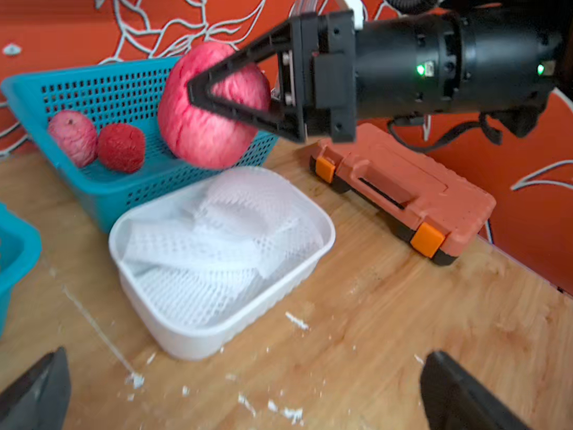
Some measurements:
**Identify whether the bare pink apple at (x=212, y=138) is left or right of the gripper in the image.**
left

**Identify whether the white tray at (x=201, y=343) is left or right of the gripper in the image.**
left

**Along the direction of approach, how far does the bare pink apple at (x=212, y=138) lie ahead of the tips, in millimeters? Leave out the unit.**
153

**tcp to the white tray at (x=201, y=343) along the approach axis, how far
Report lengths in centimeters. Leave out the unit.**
15

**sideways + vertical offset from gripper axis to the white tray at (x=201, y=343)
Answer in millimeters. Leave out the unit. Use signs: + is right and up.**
-40, -177

